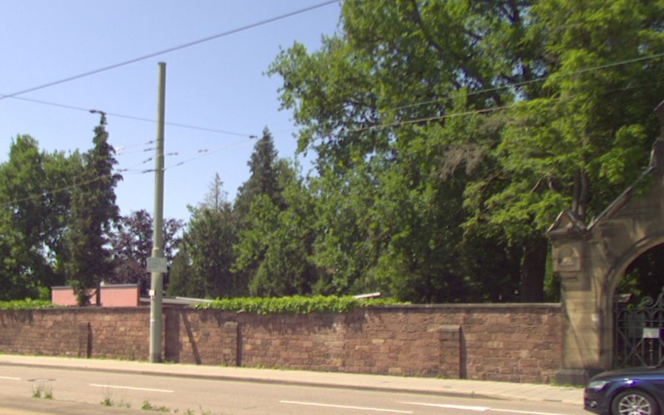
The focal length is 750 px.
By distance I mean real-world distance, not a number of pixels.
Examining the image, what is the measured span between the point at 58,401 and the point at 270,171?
123 feet

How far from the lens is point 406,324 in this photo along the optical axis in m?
21.3

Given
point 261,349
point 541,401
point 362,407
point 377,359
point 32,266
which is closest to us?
point 362,407

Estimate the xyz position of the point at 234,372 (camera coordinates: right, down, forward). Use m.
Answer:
(-2.78, 4.62, 21.32)

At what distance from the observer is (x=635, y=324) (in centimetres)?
1883

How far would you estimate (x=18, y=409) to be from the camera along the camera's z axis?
12652mm

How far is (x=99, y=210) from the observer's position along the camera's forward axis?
1411 inches

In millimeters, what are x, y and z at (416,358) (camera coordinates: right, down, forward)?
(2256, 4003, 21004)

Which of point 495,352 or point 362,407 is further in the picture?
point 495,352

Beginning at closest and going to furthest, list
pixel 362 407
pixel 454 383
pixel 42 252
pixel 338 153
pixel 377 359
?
1. pixel 362 407
2. pixel 454 383
3. pixel 377 359
4. pixel 338 153
5. pixel 42 252

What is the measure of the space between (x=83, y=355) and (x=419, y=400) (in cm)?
1640

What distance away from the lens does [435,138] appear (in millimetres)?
25244

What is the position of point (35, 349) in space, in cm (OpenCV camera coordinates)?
(-1220, 562, 2922)

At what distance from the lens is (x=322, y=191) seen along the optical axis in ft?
108

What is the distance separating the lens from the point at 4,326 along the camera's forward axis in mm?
30556

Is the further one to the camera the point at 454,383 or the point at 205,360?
the point at 205,360

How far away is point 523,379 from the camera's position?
1951 cm

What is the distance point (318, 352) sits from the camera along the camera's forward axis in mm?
22581

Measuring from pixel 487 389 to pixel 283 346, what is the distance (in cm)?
736

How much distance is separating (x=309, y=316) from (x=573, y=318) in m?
7.30

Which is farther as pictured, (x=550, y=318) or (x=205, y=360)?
(x=205, y=360)

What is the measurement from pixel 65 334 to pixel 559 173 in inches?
730

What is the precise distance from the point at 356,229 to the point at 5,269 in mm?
41752
